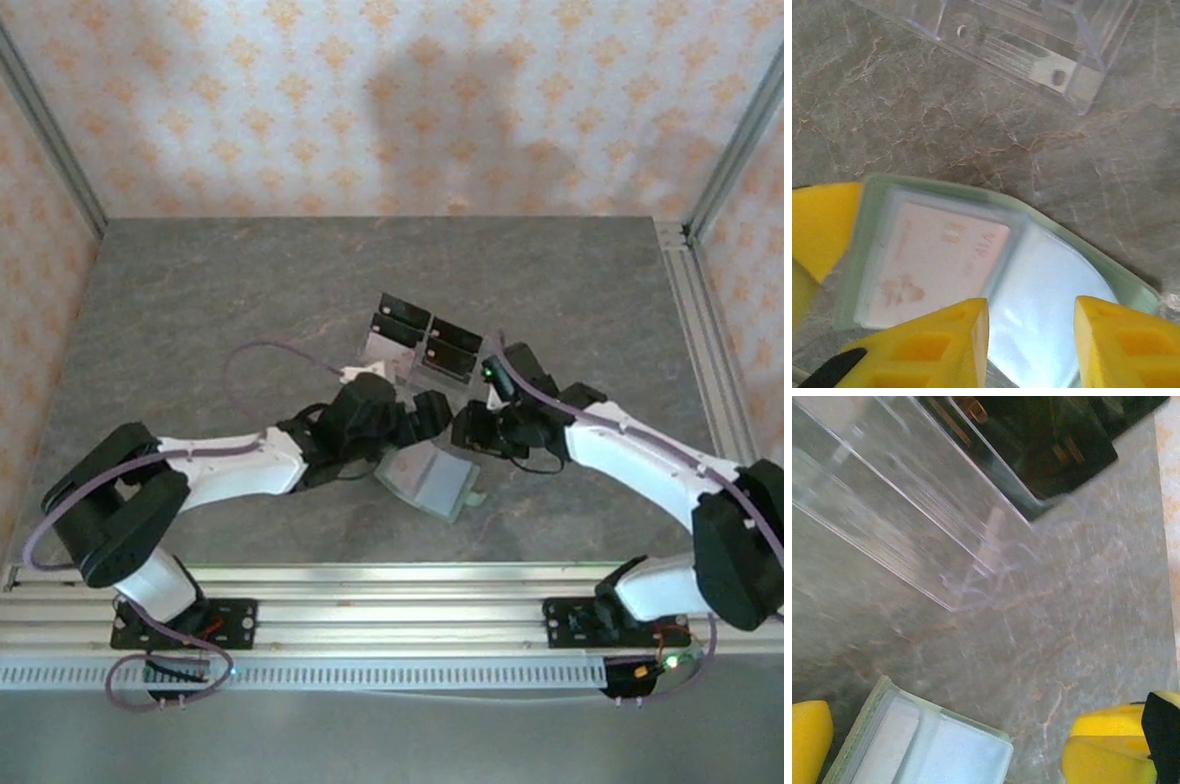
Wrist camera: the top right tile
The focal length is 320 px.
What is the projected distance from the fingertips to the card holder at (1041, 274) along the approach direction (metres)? 0.062 metres
